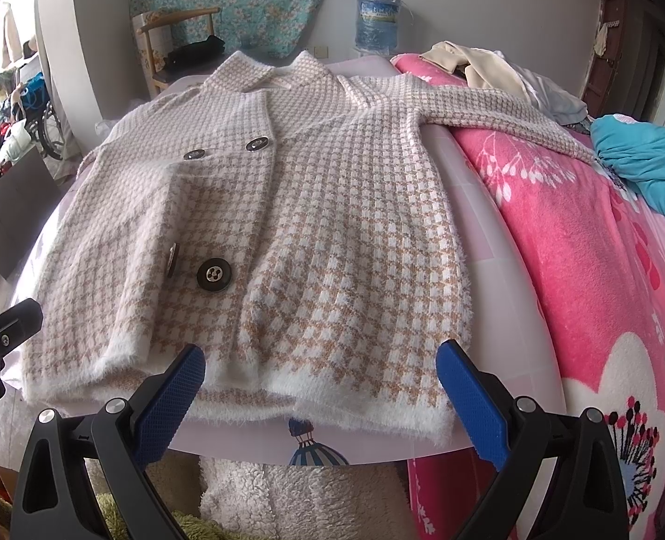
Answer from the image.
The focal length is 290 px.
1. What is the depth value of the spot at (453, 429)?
Around 5.9 inches.
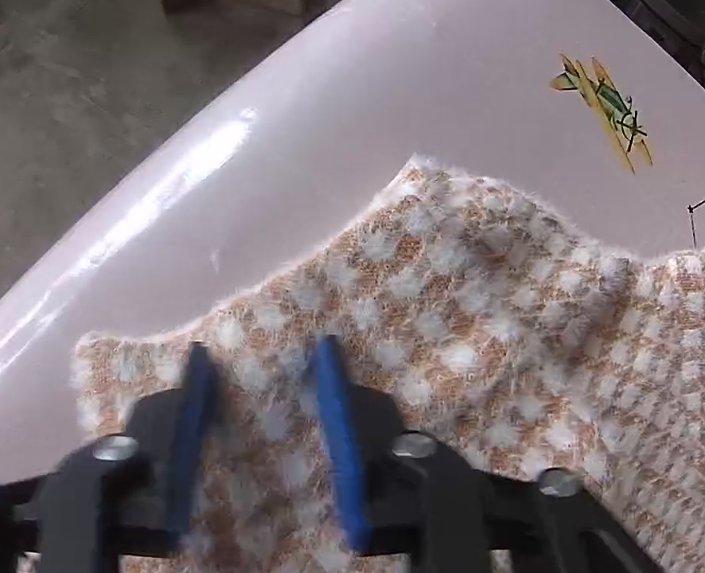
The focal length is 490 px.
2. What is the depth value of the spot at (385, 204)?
Around 6.4 inches.
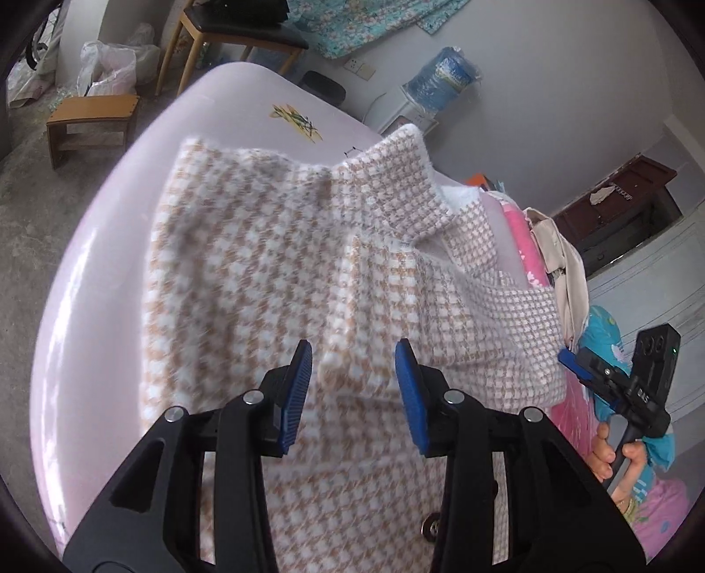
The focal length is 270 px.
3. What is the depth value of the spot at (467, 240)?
Around 12.8 inches.
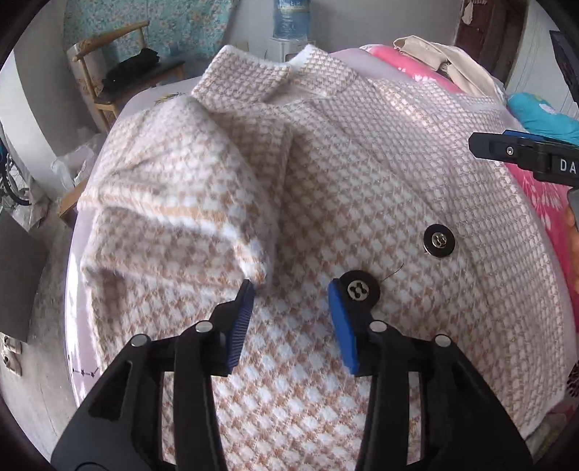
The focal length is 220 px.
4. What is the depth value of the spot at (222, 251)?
Around 4.9 inches.
